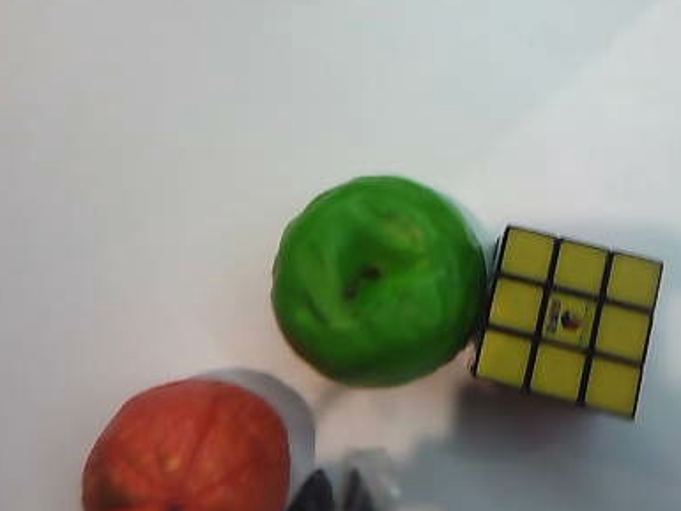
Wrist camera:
Are the gripper fingertips closer than 100 millimeters to the green apple @ (379, 264)? Return a boolean.
Answer: false
How much lateral travel brings the tool tip in line with the wrinkled orange-red round fruit @ (186, 474)? I need it in millimetres.
Answer: left: 68 millimeters
How far must I push the gripper forward so the fingertips line up with the wrinkled orange-red round fruit @ (186, 474)? I need it in millimetres.
Answer: 110 millimeters
